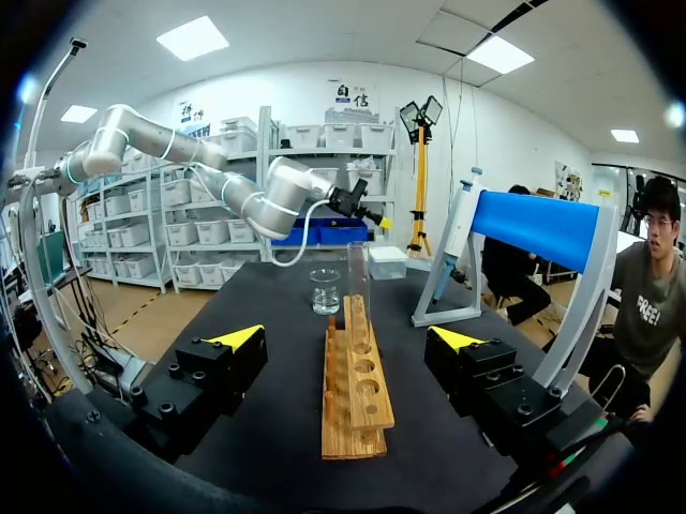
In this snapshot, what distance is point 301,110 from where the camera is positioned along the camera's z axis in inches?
82.84

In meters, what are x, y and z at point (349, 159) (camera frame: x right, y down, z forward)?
(0.022, -0.912, 2.112)

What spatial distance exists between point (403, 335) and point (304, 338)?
7.11 inches

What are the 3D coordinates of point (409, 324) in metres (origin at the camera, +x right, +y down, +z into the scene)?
(0.124, 0.147, 0.423)

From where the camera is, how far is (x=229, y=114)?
2.02 meters

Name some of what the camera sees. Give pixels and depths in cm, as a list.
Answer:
- tube [356,285]: 21.6 cm
- rack [358,374]: 19.9 cm

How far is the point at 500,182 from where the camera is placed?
8.176 ft

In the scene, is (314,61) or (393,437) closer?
(393,437)

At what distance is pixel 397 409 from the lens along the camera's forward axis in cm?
22.9

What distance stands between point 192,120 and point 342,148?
2038 millimetres

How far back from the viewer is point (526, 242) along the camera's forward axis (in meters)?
0.20

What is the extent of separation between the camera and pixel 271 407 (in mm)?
228

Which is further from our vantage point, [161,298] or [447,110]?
[447,110]

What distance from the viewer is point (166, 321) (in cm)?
146.0

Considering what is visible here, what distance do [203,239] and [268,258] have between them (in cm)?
72.5

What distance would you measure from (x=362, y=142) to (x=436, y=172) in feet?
3.56

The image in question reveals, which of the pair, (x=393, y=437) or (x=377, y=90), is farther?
(x=377, y=90)

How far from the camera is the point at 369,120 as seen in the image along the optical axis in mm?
2188
